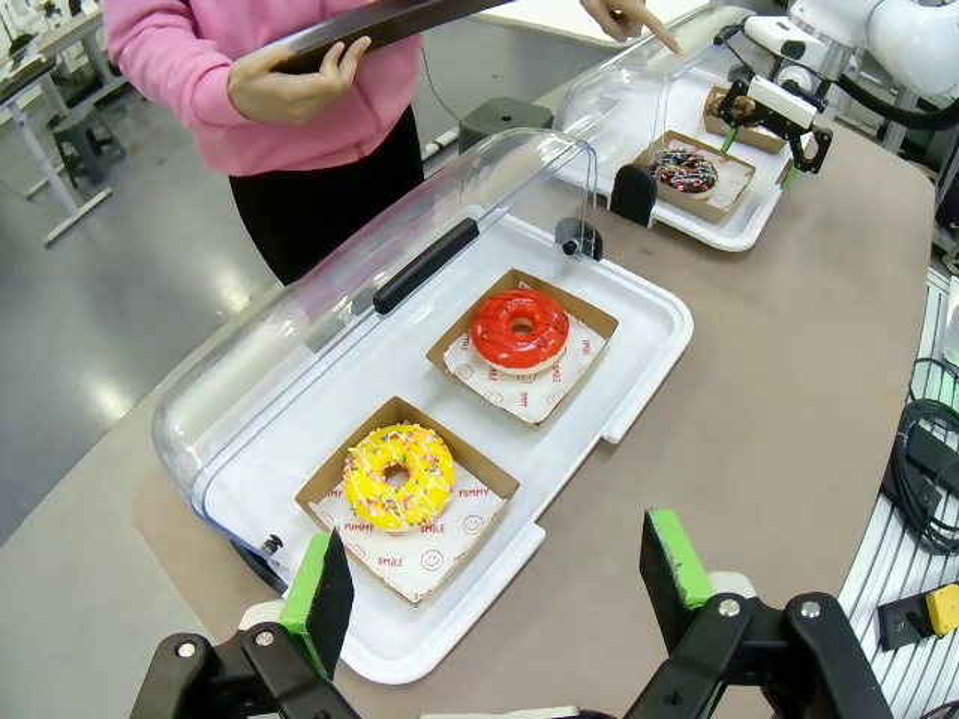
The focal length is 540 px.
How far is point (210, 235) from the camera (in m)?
2.018
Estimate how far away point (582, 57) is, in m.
2.535
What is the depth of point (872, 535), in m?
0.531
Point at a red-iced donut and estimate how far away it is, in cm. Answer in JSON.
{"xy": [520, 325], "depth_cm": 51.9}
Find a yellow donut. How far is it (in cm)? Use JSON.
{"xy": [414, 448], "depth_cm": 44.3}
